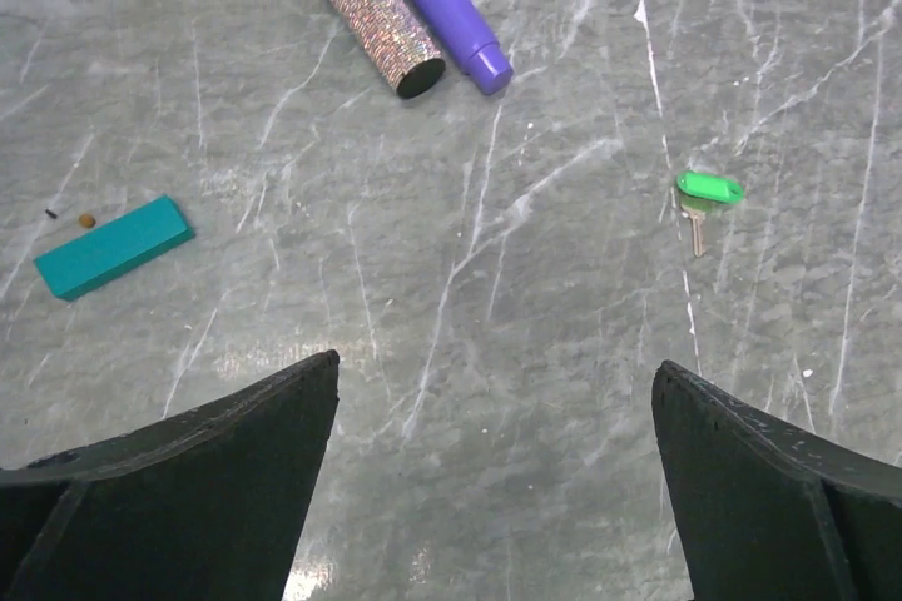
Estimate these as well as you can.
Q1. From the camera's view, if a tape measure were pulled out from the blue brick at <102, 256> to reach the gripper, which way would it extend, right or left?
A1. right

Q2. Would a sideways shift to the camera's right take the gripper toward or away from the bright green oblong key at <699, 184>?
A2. toward

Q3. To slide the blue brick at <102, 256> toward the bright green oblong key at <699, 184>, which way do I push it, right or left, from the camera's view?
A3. right

